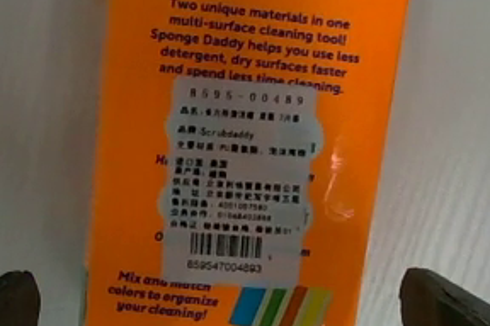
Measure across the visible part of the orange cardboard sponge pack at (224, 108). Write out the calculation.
Actual span ≈ 6.7 cm
Opposite edges: (102, 96), (385, 125)
Span in pixels = √((385 - 102)² + (125 - 96)²) = 284 px
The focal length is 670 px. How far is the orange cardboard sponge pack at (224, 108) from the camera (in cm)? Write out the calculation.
Depth = focal length × actual span / span in pixels = 670 × 6.7 / 284 = 15.8 cm
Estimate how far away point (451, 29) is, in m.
0.20
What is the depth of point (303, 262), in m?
0.16
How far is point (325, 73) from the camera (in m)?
0.15
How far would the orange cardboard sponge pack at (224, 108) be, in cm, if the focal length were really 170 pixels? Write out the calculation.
Depth = focal length × actual span / span in pixels = 170 × 6.7 / 284 = 4.0 cm
